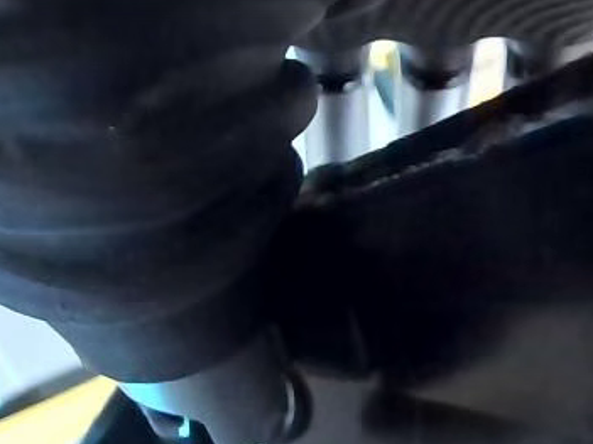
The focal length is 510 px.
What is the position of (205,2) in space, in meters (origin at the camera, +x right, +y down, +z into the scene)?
(-0.009, -0.022, 0.053)

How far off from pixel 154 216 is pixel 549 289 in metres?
0.060

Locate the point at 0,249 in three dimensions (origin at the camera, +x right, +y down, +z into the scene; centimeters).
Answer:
(-3.7, 0.4, 6.9)

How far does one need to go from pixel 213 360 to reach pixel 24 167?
41mm

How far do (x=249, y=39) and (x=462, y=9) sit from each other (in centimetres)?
4.3

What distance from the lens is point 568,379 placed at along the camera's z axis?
0.253ft

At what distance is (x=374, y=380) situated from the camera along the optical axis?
102 millimetres

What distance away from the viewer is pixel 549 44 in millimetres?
95

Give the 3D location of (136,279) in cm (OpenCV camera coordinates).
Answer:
(-2.1, 0.8, 6.9)

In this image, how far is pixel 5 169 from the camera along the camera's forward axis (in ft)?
0.189

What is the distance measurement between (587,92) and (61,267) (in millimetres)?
73

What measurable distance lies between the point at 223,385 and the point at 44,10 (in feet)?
0.204

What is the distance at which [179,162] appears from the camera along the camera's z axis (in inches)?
2.46

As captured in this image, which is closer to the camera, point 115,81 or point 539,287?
point 115,81

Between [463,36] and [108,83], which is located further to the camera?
[463,36]

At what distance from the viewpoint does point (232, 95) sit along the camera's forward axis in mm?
63

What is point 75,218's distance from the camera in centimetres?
6.4

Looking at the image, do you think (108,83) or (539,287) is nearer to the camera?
(108,83)

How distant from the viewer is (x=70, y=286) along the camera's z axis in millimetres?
69

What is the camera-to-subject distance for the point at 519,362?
83 mm
